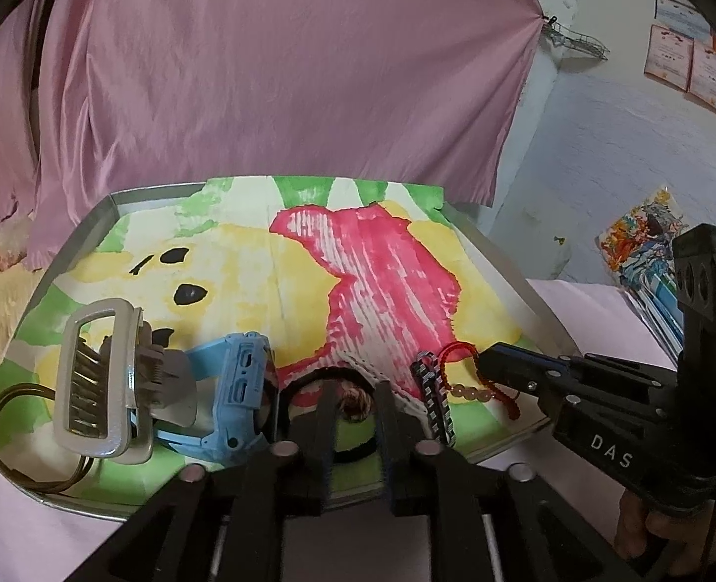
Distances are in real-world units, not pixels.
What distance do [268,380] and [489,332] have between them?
169mm

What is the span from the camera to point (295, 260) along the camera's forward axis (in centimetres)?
22.9

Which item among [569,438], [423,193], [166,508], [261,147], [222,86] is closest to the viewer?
[166,508]

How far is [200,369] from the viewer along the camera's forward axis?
12.3cm

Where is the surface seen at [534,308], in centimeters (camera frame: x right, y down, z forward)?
(14.3, 1.2, 21.7)

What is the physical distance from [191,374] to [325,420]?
0.066 meters

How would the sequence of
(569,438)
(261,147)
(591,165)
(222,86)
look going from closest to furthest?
(569,438) → (222,86) → (261,147) → (591,165)

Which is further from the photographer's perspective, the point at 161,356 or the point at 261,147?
the point at 261,147

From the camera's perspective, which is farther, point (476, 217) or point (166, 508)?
point (476, 217)

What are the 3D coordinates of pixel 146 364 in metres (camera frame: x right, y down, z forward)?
(-0.076, 0.025, 0.088)

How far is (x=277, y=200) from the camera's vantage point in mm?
258

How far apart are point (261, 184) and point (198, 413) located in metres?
0.202

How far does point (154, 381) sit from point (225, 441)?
0.113ft

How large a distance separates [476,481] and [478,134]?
3.710ft

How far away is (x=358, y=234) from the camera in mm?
266

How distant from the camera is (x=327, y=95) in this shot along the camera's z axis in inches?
28.80

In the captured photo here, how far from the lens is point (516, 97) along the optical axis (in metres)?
0.856

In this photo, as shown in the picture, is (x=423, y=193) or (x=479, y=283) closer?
(x=479, y=283)

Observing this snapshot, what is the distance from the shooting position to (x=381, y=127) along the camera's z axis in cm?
83.8

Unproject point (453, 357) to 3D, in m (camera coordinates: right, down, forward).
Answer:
(0.063, 0.043, 0.190)

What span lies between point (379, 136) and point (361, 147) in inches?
2.68

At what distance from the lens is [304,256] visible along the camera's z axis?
23.5 centimetres

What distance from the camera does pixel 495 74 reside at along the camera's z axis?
2.511ft
